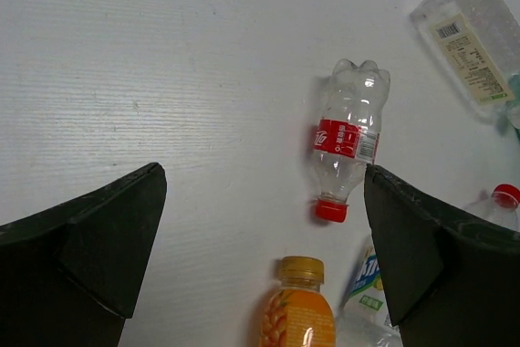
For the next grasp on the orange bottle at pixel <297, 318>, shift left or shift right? right
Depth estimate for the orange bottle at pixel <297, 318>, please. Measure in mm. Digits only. 279
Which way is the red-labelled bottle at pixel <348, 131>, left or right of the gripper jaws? right
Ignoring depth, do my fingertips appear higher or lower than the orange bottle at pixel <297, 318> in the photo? higher
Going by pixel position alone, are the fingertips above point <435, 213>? yes
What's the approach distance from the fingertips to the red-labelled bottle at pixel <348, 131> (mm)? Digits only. 131
